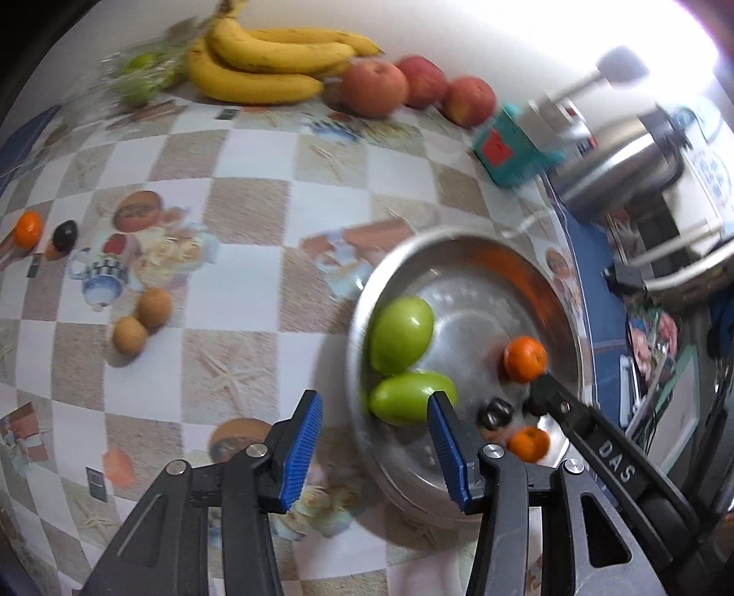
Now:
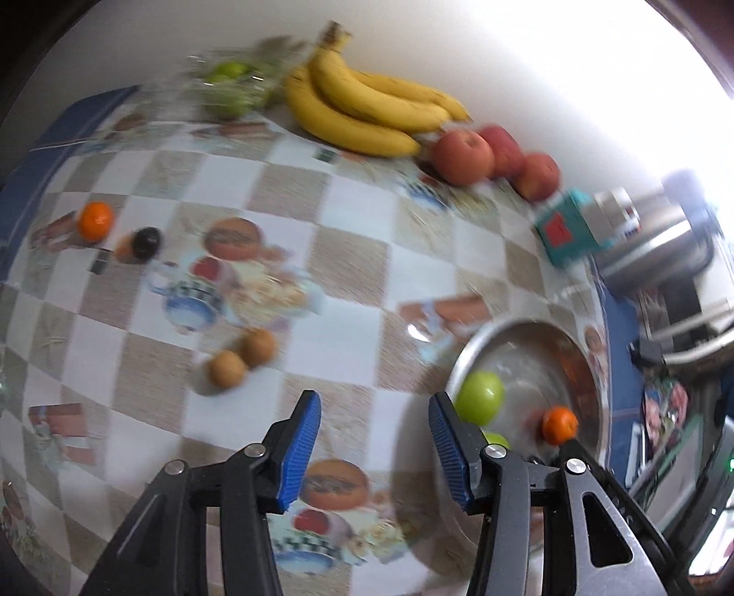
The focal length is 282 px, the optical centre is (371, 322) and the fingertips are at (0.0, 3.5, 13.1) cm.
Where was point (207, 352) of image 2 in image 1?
[115, 323]
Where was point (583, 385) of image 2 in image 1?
[550, 312]
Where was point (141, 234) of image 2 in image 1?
[59, 229]
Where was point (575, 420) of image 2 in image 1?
[542, 350]
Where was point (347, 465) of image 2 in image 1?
[258, 424]
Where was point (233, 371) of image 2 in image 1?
[131, 334]
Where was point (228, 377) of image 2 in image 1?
[128, 342]
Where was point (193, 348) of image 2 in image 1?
[106, 323]
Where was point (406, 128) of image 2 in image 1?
[307, 70]
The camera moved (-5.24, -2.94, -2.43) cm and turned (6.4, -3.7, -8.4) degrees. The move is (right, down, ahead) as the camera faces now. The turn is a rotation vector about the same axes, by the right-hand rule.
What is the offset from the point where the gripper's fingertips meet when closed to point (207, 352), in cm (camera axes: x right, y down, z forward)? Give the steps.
Same point in image 1: (115, 323)
Lens distortion: too large to triangulate
Depth ≈ 17.2 cm
Right of the camera ≈ -11.5 cm
Down from the camera ≈ 2.1 cm
From the fingertips = (right, down, depth) - fingertips = (-11.5, 2.1, 17.2) - (0.0, 3.5, 13.1) = (-11.5, -1.4, 4.1) cm
Between the fingers? no
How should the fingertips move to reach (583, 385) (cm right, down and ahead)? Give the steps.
Same point in image 1: (550, 312)
Lens distortion: too large to triangulate
Depth ≈ 24.5 cm
Right of the camera ≈ 23.7 cm
Down from the camera ≈ 7.1 cm
From the fingertips = (right, down, depth) - fingertips = (23.7, 7.1, 24.5) - (0.0, 3.5, 13.1) = (23.7, 3.6, 11.4) cm
Between the fingers? no
